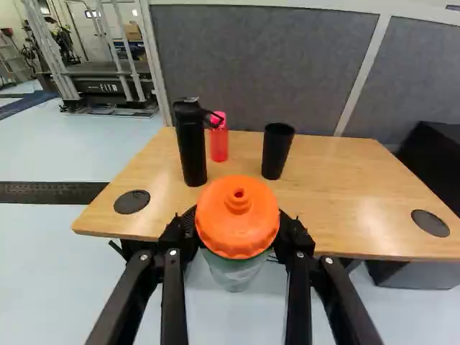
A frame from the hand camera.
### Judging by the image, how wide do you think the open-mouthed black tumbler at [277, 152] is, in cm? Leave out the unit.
7.7

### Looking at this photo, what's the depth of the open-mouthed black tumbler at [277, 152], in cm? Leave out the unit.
50.2

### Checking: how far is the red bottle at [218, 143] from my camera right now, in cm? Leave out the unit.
61.1

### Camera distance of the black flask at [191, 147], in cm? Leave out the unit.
45.4

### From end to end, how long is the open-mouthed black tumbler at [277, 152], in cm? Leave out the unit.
17.8

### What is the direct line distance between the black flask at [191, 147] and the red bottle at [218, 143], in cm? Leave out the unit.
17.3

